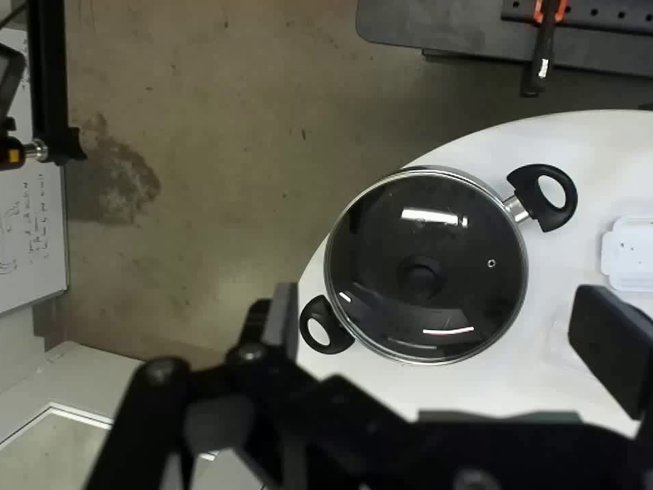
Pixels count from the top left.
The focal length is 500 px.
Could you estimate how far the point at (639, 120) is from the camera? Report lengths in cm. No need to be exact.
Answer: 61 centimetres, roughly.
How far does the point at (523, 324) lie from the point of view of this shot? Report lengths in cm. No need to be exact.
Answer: The camera is 71 centimetres from the point at (523, 324).
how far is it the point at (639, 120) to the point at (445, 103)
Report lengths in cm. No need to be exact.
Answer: About 89 centimetres apart.
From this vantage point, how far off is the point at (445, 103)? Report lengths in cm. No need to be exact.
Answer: That's 145 centimetres.
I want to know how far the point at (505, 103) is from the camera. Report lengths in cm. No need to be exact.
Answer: It's roughly 141 centimetres from the lens.
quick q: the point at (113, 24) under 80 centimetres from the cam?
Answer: No.
